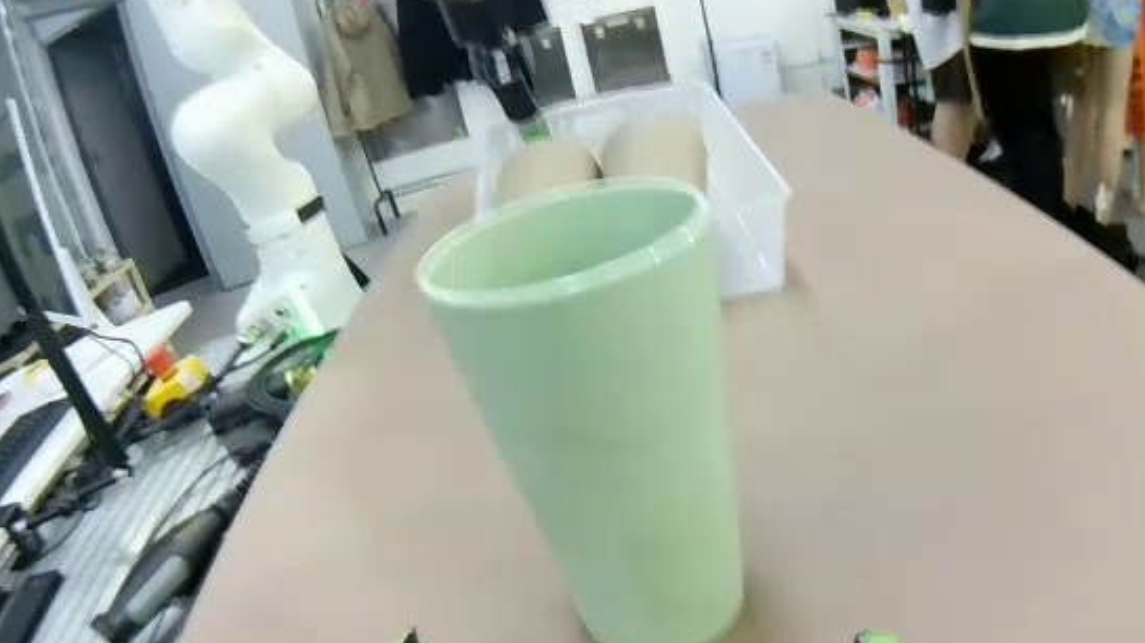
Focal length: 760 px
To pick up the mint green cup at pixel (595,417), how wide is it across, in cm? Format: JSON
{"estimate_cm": 7.1}

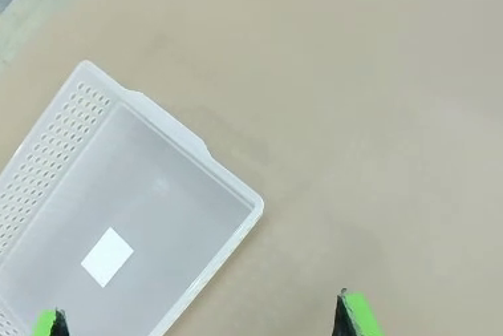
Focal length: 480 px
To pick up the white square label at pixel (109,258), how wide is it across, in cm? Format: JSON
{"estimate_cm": 3.6}

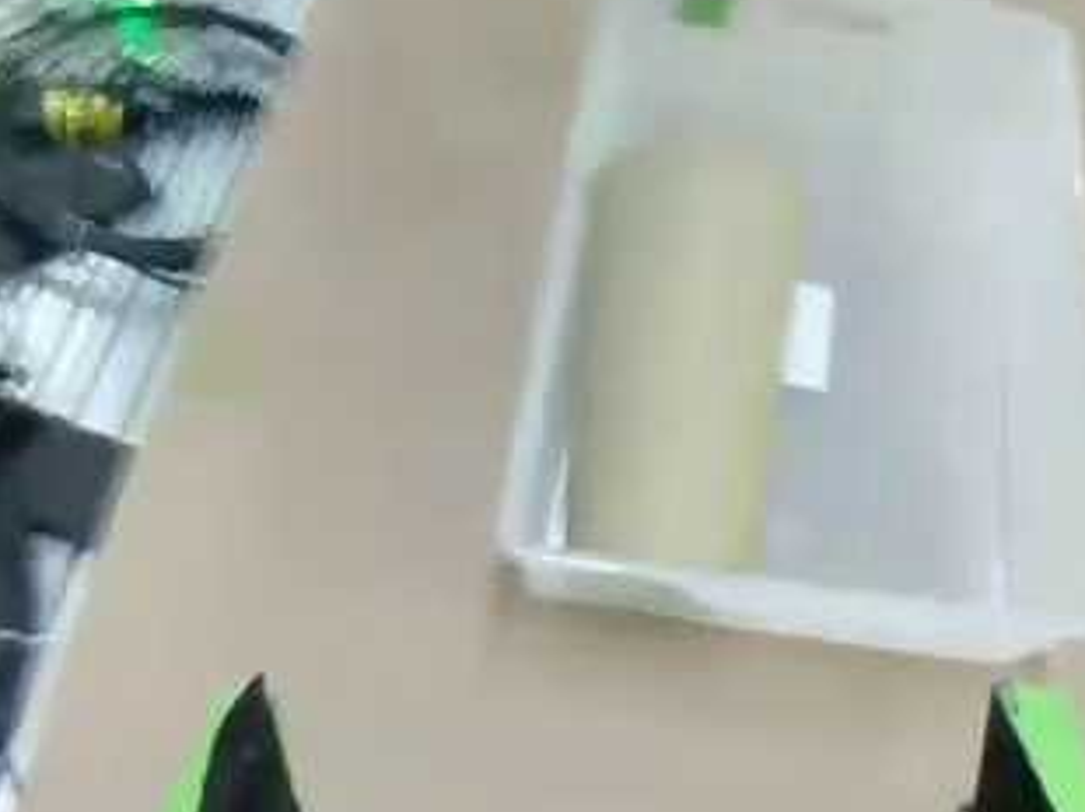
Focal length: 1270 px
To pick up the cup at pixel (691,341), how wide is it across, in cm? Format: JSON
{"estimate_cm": 7.0}

